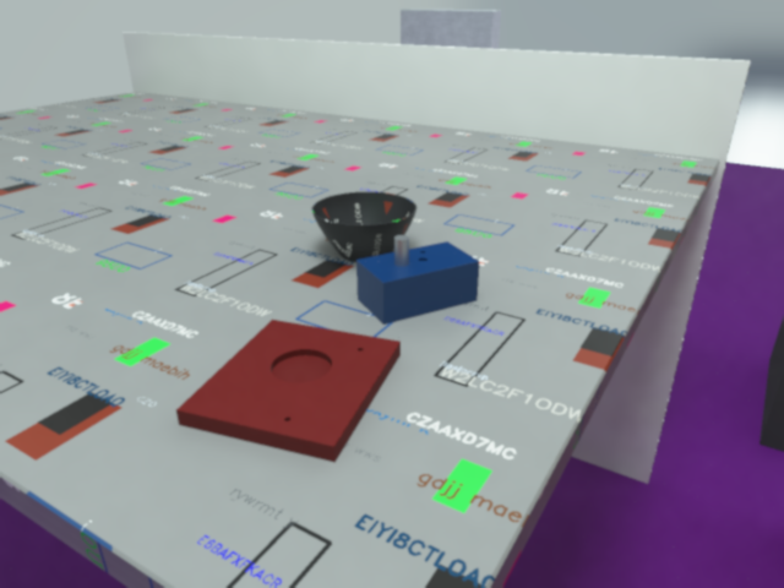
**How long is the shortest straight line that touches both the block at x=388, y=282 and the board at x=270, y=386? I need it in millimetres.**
46 mm.

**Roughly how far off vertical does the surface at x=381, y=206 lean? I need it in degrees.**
24 degrees.

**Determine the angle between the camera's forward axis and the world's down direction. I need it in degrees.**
63 degrees.

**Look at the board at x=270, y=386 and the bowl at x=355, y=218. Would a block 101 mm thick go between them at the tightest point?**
Yep.

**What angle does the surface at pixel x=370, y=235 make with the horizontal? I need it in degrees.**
67 degrees.

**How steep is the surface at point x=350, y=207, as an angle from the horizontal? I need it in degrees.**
65 degrees.

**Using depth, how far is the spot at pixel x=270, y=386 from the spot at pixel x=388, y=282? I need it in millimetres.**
157 mm.

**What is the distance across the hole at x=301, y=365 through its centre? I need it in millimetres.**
50 mm.

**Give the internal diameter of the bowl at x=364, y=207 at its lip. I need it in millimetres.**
120 mm.

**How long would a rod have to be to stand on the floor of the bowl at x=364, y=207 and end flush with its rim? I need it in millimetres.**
51 mm.

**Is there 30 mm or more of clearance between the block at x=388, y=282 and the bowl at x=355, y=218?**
Yep.

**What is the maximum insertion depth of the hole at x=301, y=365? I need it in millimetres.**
6 mm.

